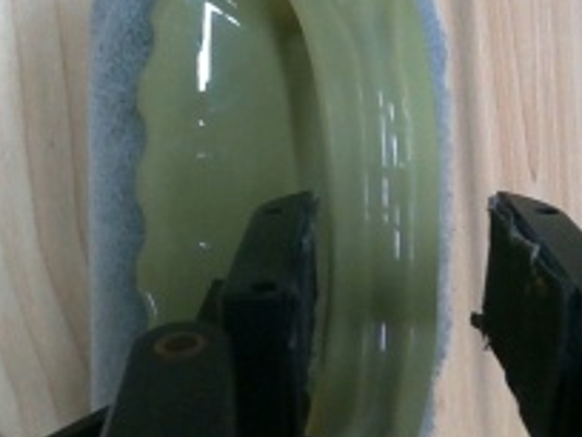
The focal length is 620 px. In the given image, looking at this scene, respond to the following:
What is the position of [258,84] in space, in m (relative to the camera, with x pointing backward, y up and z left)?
(-0.100, 0.021, 0.005)

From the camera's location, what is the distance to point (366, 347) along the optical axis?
9.3 cm

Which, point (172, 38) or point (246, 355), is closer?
point (246, 355)

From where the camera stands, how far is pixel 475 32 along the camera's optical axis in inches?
8.40

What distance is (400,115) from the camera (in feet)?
0.30

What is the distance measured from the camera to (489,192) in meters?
0.22

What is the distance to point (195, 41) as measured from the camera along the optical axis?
0.325 feet

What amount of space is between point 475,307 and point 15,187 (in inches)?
6.02

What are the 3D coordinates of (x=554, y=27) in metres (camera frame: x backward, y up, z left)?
(-0.235, 0.075, -0.104)

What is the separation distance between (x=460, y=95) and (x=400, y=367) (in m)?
0.14

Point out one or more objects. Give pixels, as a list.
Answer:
- clear yellowish glass bowl [372,218]

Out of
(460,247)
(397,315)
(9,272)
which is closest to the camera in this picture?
(397,315)

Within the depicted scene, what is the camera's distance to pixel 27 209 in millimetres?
144

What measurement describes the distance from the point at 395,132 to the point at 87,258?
0.09 metres

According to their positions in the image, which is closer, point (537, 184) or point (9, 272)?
point (9, 272)

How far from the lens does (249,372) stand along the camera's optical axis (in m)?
0.07

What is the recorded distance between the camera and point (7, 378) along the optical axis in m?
0.14

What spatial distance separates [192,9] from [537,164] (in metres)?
0.17
